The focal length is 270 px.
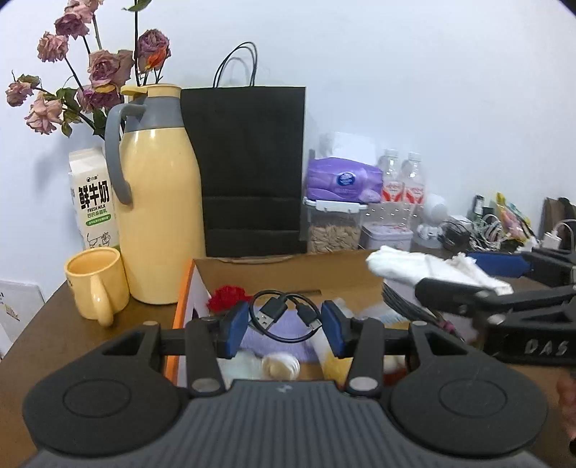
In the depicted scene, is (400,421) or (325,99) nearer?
(400,421)

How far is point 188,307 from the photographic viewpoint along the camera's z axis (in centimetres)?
27.3

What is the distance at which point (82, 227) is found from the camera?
37.3 centimetres

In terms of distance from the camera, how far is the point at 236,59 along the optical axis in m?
0.470

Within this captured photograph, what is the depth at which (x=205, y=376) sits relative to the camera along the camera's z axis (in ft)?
0.207

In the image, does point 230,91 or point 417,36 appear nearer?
point 230,91

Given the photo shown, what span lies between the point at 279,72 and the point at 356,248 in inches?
15.84

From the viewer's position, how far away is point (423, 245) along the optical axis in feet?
2.053

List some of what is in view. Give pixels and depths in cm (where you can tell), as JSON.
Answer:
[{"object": "open cardboard box", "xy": [288, 268], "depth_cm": 39.1}, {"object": "coiled black cable", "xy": [275, 307]}, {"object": "yellow mug", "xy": [95, 284], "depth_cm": 27.7}]

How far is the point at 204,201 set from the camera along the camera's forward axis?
47.2cm

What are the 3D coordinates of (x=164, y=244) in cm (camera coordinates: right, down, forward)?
(-16.5, 0.6, 34.0)

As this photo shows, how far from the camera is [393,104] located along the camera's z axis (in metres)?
0.542

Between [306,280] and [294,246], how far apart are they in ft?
0.389

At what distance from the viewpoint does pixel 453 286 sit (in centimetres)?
12.3

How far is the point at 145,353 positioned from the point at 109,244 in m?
0.450

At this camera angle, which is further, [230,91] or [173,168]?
[230,91]

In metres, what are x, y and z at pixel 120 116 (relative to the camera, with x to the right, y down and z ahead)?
(-0.188, -0.141, 0.239)

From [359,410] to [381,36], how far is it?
706 mm
